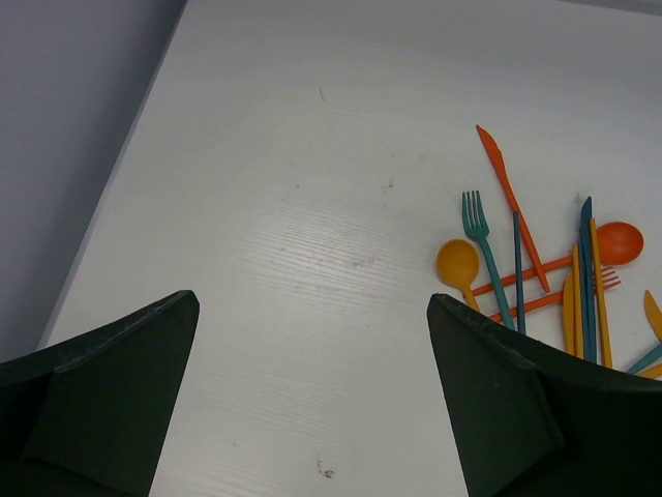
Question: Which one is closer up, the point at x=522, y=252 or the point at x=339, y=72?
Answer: The point at x=522, y=252 is the nearer one.

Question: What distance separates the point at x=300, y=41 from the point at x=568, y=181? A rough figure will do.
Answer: It's about 13 inches.

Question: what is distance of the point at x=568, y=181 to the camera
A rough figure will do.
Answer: I'd say 16 inches.

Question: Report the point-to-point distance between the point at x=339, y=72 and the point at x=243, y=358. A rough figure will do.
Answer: Roughly 13 inches in a straight line.

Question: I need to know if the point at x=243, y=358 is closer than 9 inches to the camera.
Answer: No.

